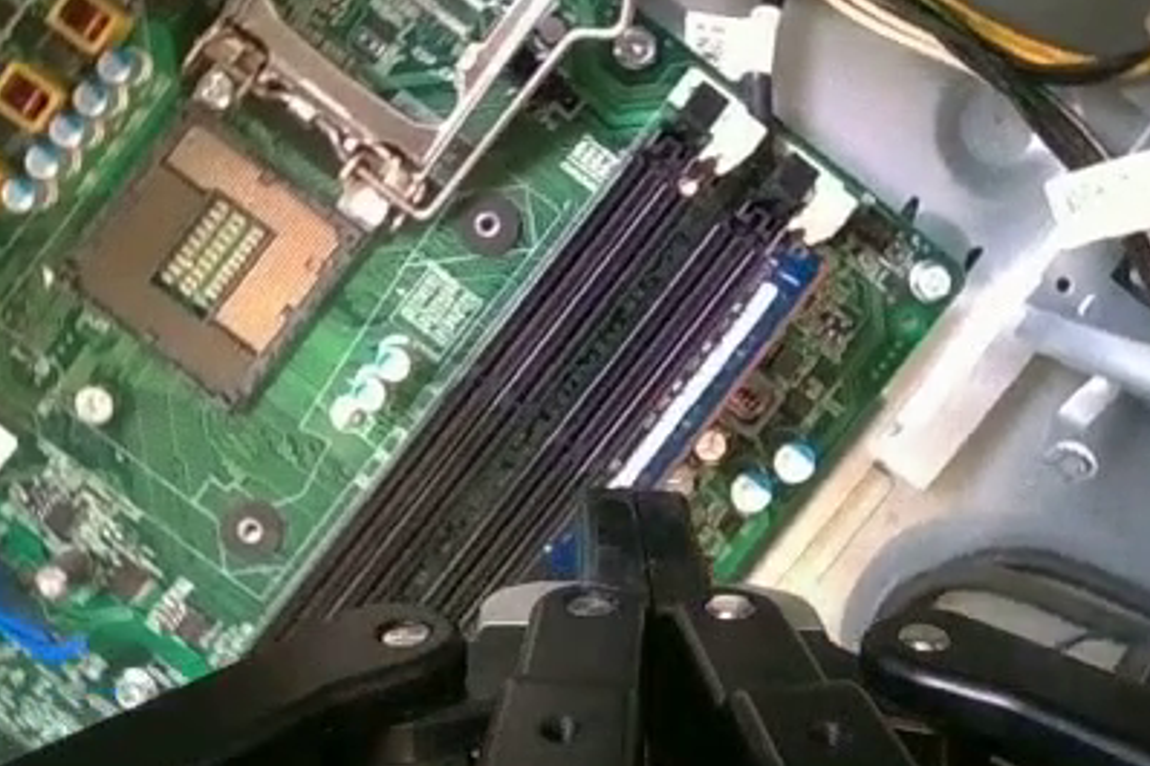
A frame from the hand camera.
1. With the gripper camera view in mind, would the open processor socket be narrower than 0.018 metres?
A. No B. Yes
A
2. Considering only horizontal position, should the open processor socket be moved right or left to be centred in the frame?
A. left B. right
B
